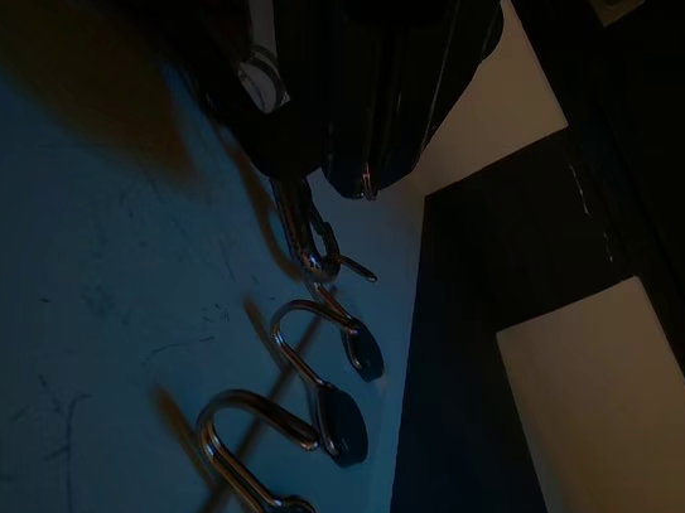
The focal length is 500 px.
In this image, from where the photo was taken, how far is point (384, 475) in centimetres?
13.7

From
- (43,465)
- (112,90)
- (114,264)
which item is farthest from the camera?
(112,90)

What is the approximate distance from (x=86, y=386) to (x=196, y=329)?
0.092ft

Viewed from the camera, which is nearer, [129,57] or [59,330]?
[59,330]

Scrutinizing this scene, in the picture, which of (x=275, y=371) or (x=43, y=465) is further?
(x=275, y=371)

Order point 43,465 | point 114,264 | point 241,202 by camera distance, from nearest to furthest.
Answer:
point 43,465, point 114,264, point 241,202

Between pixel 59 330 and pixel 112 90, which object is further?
pixel 112 90

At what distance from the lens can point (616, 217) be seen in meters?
0.584

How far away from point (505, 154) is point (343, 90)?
22.77 inches

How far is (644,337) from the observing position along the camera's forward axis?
1.913ft

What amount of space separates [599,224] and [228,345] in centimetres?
58.9

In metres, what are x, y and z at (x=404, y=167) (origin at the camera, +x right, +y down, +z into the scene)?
(0.011, -0.017, 0.093)

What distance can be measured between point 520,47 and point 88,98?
1.964ft

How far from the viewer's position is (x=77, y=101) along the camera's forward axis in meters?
0.092

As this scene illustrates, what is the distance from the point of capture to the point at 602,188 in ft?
1.919

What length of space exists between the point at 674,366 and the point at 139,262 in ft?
2.126

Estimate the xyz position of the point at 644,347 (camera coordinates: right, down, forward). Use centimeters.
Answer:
(34.4, 10.4, 58.4)

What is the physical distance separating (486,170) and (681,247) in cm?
22.8

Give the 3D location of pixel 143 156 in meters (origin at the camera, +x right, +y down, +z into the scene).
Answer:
(-0.042, -0.021, 0.103)

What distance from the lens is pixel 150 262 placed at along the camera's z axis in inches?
3.54

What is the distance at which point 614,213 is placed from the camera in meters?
0.584

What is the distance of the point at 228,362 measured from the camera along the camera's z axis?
0.317ft

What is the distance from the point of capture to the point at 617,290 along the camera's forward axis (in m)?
0.590
